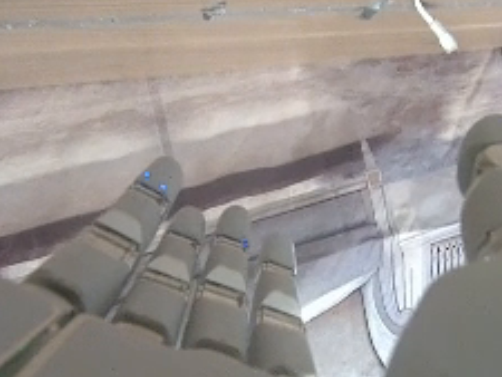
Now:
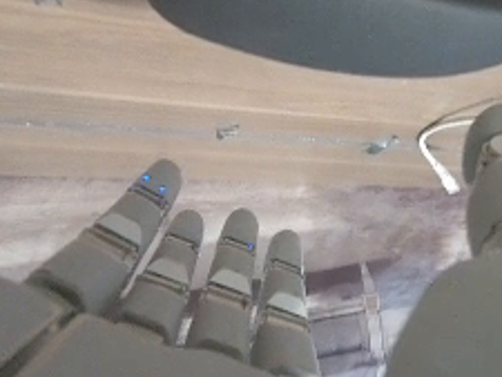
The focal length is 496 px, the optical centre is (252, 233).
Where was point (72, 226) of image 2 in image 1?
[70, 136]
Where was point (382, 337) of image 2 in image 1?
[386, 211]
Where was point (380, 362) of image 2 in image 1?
[386, 235]
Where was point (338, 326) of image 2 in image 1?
[342, 205]
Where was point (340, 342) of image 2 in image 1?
[345, 219]
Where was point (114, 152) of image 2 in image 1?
[100, 50]
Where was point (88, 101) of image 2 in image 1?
out of view
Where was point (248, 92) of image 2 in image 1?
out of view
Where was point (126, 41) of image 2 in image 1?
out of view
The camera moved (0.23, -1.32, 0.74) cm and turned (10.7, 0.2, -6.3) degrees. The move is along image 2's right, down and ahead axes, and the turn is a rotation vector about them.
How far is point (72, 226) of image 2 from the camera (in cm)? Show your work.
In image 1: (70, 136)
Lens distortion: small, but non-square pixels can throw off triangulation
Estimated depth ≈ 64.1 cm
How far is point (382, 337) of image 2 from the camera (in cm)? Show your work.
In image 1: (386, 211)
Lens distortion: small, but non-square pixels can throw off triangulation
Estimated depth ≈ 77.1 cm
